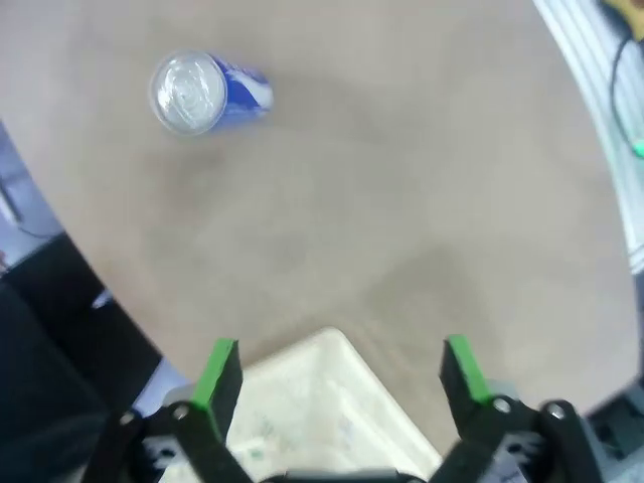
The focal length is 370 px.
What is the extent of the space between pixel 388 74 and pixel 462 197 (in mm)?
138

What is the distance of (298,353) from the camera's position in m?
0.403

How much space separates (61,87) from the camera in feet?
1.069

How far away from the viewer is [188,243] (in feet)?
1.263

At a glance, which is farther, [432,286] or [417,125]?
[432,286]

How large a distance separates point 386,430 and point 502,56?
40.6 centimetres

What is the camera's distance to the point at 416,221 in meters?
0.355

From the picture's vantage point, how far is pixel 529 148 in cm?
31.6

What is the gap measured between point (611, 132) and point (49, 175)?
0.790m

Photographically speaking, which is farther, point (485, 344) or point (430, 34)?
point (485, 344)

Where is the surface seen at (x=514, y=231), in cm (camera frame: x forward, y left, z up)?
(34.9, -20.4, 1.7)

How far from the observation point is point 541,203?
0.335 metres

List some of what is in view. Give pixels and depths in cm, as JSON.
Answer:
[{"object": "can", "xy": [195, 91], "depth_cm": 20.5}]

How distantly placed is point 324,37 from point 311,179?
0.137m

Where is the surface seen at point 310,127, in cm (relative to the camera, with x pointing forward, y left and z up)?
(33.0, 1.0, 11.3)

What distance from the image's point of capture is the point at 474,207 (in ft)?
1.129

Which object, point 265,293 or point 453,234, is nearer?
point 453,234

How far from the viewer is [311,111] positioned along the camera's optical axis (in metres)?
0.324
